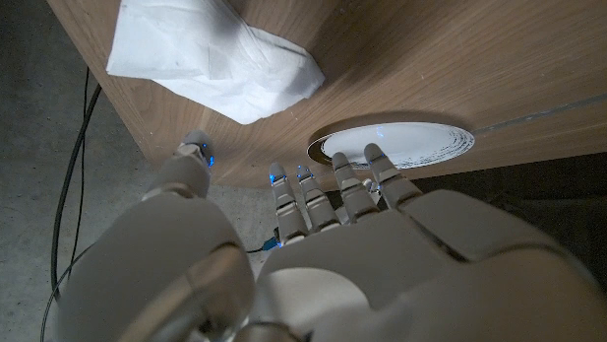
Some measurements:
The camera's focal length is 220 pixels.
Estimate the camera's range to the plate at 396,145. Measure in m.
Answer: Depth: 0.400 meters.
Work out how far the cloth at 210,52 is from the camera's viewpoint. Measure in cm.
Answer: I'd say 18.0 centimeters.
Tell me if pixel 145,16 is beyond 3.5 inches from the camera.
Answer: Yes
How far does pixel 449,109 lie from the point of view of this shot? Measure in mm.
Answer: 276 millimeters from the camera.
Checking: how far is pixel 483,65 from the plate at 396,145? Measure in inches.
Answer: It comes to 8.1 inches.
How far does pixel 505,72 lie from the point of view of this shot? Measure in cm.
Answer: 20.6 centimeters.
